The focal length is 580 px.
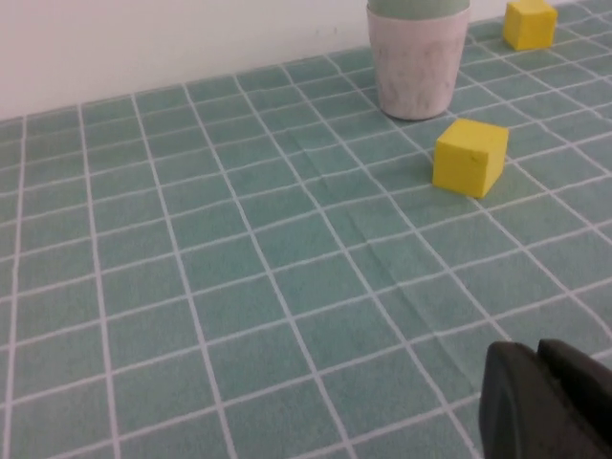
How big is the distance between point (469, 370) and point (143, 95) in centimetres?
43.0

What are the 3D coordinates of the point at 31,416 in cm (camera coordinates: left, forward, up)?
(13.5, 28.6, -8.9)

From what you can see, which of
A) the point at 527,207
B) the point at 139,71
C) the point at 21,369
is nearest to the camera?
the point at 21,369

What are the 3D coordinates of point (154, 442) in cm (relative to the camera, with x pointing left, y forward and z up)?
(7.1, 27.0, -9.6)

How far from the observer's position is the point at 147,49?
56.8 centimetres

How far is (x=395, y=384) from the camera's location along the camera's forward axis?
0.938 feet

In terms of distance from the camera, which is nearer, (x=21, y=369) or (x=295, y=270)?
(x=21, y=369)

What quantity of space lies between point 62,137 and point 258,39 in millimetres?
217

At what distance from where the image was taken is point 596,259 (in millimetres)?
346

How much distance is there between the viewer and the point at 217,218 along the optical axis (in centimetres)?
40.6

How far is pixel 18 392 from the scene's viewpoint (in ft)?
0.98

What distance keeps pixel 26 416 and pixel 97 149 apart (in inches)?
10.62

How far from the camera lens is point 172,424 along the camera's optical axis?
277 mm

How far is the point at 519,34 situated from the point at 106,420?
0.52 meters

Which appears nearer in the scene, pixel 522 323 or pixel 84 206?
pixel 522 323

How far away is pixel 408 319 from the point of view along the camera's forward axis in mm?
319

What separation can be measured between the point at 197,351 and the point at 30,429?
8.6 cm

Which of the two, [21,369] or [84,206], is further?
[84,206]

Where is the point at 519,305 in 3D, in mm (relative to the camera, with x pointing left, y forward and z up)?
(-117, 322, -39)

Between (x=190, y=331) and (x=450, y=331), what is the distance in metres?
0.14

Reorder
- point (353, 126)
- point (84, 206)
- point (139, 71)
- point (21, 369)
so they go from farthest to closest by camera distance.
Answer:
point (139, 71) → point (353, 126) → point (84, 206) → point (21, 369)

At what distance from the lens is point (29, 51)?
533 millimetres

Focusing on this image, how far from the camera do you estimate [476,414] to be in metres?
0.27
